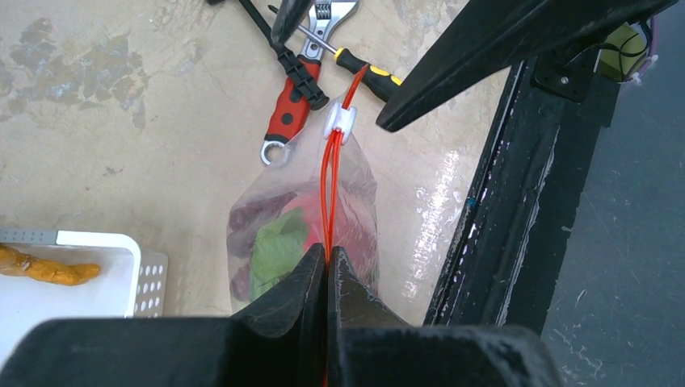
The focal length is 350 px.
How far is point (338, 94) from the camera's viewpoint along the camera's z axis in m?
0.406

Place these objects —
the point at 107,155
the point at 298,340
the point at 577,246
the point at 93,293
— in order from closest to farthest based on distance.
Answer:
the point at 298,340, the point at 93,293, the point at 107,155, the point at 577,246

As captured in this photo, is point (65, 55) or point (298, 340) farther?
point (65, 55)

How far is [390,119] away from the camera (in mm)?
118

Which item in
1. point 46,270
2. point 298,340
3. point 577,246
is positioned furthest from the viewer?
point 577,246

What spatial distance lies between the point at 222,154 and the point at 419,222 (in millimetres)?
231

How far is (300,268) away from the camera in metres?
0.112

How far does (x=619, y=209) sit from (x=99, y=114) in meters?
0.605

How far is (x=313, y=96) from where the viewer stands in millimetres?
374

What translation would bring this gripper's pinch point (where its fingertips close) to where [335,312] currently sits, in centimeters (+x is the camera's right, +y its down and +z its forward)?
(0.5, 0.2, -6.9)

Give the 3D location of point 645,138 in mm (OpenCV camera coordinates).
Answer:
(376, -71, 434)

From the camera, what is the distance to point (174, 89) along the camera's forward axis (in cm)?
38.9

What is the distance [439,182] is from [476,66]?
317mm

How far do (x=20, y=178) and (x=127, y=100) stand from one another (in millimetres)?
131

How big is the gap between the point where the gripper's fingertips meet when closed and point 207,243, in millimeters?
257

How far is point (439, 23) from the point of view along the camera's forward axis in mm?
441

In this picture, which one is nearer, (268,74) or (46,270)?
(46,270)

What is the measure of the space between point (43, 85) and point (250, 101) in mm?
221

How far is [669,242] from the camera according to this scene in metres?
0.412

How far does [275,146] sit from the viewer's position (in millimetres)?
385

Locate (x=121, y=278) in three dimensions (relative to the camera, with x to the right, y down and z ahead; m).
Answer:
(-0.225, 0.083, 0.344)

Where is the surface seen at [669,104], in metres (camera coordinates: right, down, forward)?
(0.417, -0.117, 0.447)

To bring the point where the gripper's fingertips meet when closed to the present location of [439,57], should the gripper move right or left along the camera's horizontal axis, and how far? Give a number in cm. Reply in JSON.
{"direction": "right", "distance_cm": 3.6}

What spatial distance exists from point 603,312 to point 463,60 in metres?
0.425

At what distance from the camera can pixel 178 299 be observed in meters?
0.350

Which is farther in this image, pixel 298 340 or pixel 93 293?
pixel 93 293

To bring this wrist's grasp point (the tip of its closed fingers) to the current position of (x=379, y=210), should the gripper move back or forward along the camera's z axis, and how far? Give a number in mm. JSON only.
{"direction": "forward", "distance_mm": 242}
